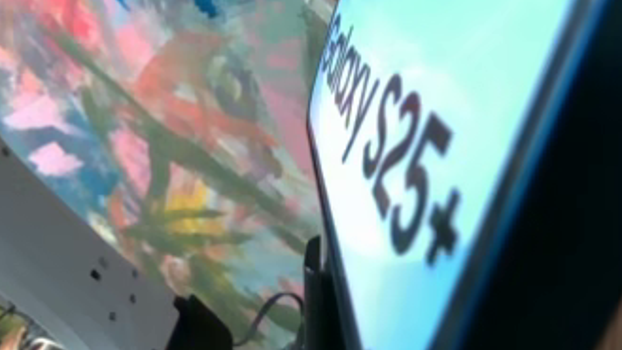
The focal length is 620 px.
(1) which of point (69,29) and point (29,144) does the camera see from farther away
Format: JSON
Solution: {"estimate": "point (29,144)"}
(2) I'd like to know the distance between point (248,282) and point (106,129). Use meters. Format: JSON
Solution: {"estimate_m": 0.478}
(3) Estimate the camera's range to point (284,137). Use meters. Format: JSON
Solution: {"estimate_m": 1.057}
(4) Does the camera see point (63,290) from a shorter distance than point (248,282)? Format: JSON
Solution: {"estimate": true}
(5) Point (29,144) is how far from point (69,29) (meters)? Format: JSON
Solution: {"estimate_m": 0.382}
